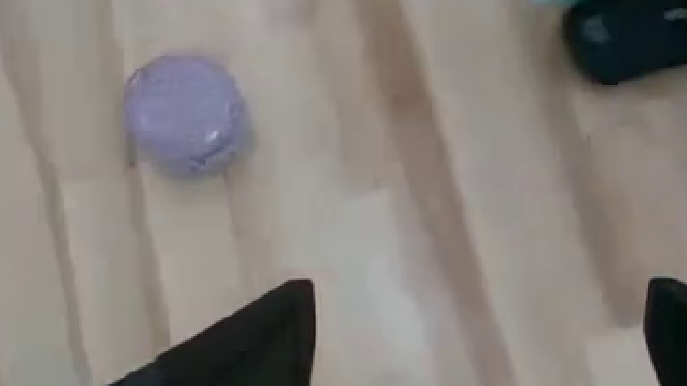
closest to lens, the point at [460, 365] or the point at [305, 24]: The point at [460, 365]
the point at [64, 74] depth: 39.7 centimeters
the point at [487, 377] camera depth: 34.3 centimeters
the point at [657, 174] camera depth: 37.2 centimeters
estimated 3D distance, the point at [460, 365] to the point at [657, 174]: 17.2 centimeters
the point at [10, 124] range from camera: 38.9 centimeters
